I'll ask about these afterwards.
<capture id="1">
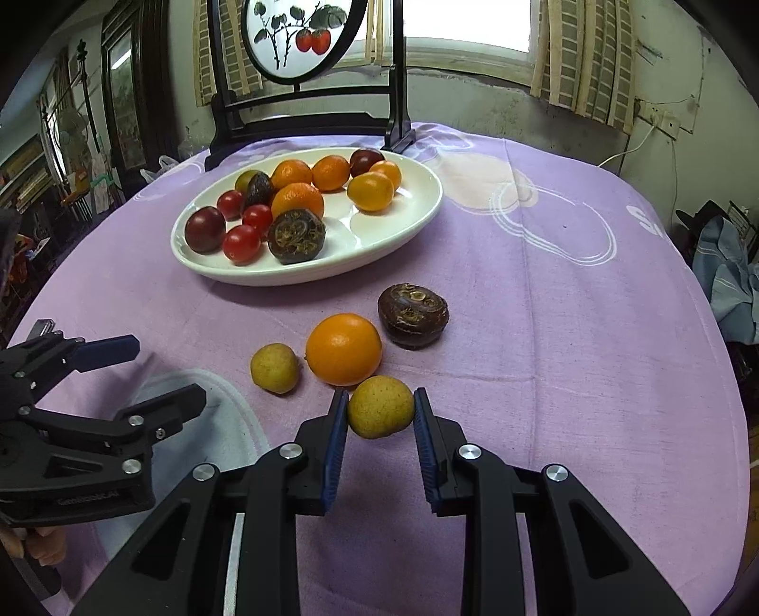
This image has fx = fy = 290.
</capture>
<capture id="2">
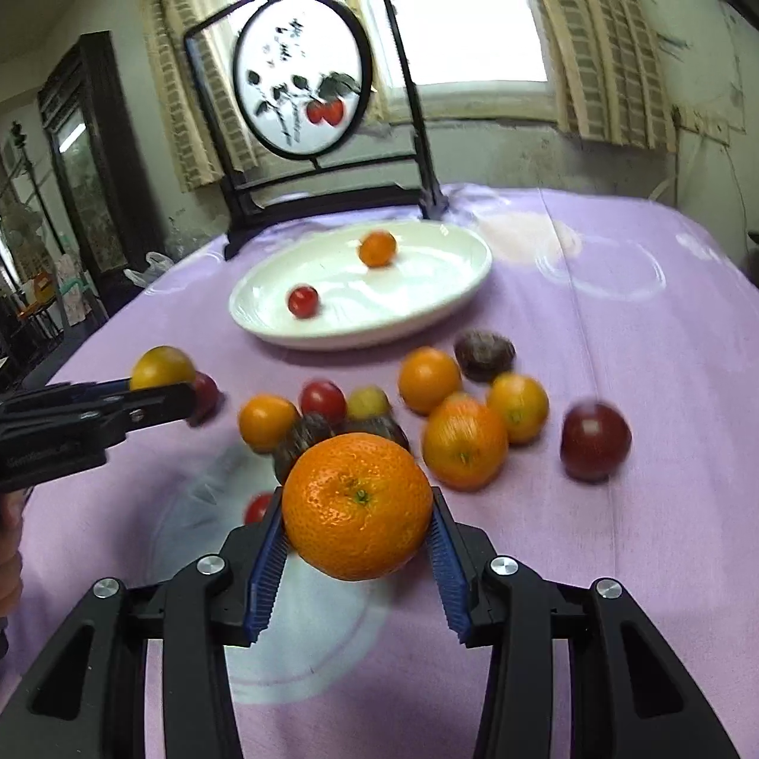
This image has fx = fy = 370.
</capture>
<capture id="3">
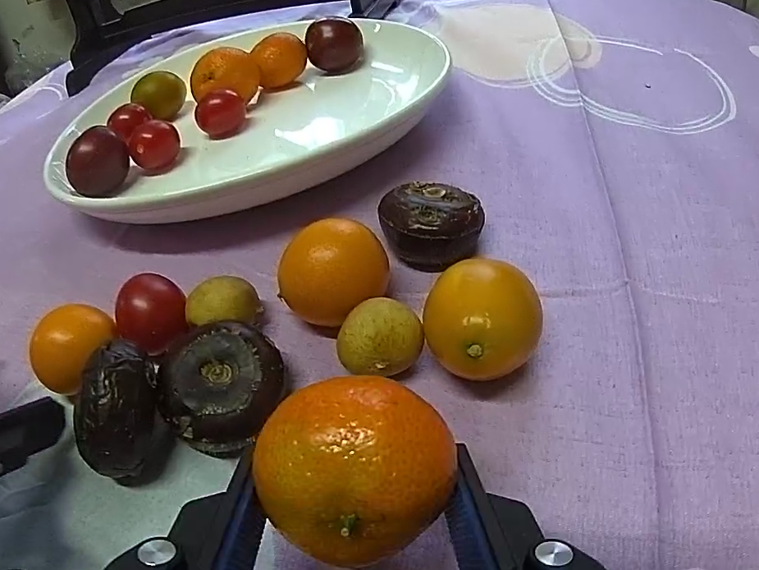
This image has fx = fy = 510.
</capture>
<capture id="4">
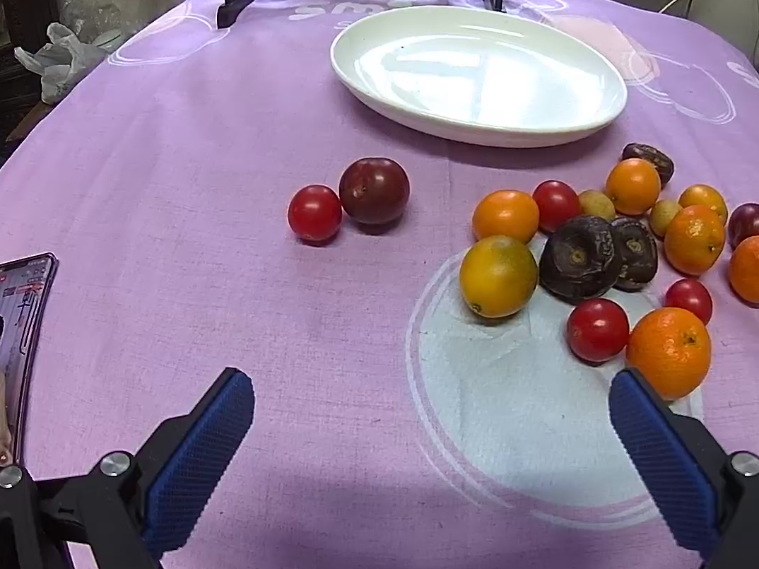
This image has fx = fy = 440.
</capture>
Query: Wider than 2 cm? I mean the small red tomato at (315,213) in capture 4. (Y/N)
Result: Y
